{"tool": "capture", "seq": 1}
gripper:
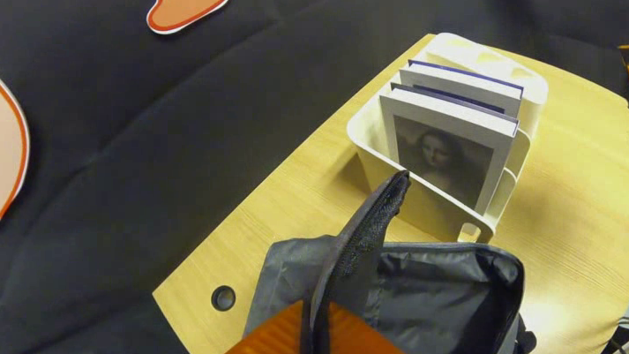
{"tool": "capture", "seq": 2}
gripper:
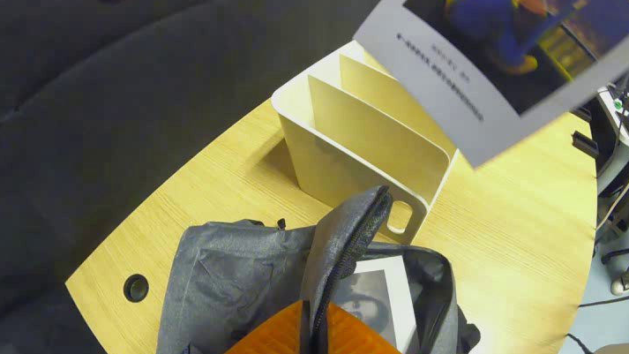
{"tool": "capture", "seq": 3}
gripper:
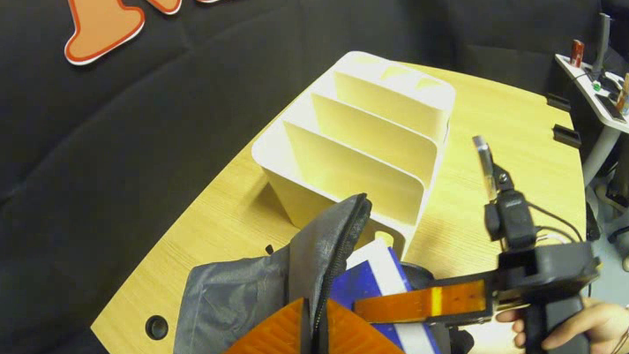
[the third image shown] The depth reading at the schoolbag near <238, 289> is 40.1 cm.
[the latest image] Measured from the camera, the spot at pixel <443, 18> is 87.3 cm away.
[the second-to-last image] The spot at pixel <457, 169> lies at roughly 48.9 cm from the camera.
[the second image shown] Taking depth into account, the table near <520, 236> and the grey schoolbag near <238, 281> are 47.6 cm apart.
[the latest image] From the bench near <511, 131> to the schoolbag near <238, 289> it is 72.8 cm.
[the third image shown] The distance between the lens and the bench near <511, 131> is 58.0 cm.
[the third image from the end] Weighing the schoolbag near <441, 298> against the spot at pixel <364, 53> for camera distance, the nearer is the schoolbag near <441, 298>.
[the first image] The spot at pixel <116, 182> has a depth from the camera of 32.3 cm.
